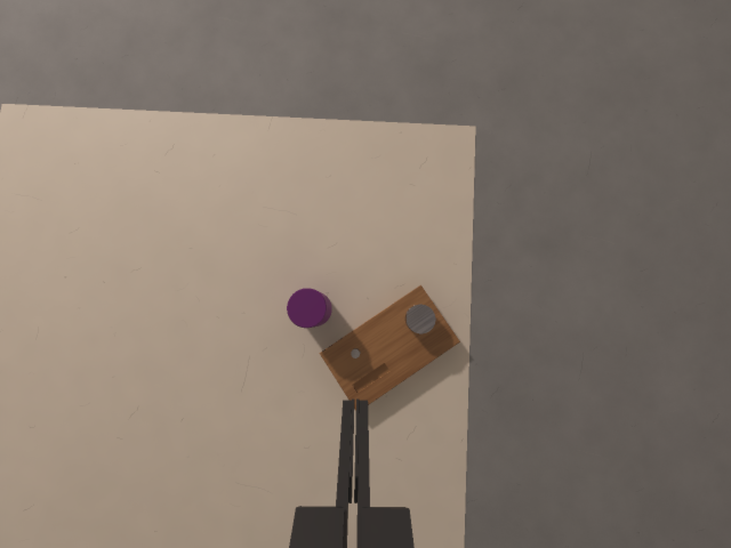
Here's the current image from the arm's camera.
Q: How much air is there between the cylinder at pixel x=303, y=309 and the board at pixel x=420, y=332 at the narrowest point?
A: 1.8 centimetres
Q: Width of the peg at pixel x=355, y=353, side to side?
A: 0.7 centimetres
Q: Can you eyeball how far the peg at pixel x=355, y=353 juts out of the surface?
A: 0.9 centimetres
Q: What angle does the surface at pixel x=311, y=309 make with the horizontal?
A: 0°
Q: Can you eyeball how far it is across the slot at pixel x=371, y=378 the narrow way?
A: 0.8 centimetres
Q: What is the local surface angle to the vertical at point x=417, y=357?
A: 90°
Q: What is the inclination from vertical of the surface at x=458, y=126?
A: 88°
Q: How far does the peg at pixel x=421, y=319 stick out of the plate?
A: 1.2 centimetres
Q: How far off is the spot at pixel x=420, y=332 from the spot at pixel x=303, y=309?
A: 9.3 centimetres
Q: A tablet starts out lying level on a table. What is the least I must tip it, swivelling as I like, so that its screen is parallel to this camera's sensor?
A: 7°
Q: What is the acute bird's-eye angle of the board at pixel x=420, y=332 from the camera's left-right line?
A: 34°
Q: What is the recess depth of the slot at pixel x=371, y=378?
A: 0.3 centimetres
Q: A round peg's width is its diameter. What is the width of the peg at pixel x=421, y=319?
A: 2.3 centimetres
